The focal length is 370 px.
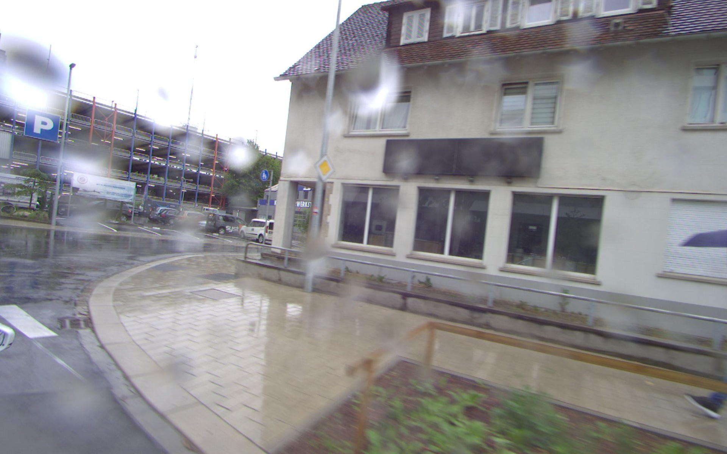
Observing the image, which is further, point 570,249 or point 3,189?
point 3,189

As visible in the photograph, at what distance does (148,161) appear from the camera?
190 ft

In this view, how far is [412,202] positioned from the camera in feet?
37.2

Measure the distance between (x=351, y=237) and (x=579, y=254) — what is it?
354 inches

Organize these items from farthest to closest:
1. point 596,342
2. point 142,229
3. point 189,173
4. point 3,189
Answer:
point 189,173
point 142,229
point 3,189
point 596,342

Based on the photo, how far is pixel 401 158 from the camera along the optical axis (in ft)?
37.6

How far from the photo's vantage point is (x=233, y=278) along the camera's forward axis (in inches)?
343

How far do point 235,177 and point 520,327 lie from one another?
65180 mm

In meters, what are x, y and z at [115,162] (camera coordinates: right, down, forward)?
(-40.20, -11.54, 60.23)

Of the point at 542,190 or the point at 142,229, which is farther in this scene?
the point at 142,229

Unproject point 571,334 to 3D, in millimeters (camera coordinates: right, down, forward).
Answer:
(3187, 1440, 5765)

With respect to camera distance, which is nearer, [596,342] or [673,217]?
[596,342]

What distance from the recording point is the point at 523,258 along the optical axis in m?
11.5

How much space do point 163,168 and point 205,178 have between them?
26.2ft

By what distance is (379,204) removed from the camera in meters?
17.4

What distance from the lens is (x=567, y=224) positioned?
958 cm

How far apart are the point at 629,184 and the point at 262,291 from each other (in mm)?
8909

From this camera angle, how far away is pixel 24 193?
19.5m

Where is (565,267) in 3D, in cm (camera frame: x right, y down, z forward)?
(511, 75, 955)

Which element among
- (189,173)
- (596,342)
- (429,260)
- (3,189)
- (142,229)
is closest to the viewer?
(596,342)

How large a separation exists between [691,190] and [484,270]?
4.85 metres

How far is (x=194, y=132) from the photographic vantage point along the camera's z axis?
63.1 metres

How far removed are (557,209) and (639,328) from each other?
317 cm
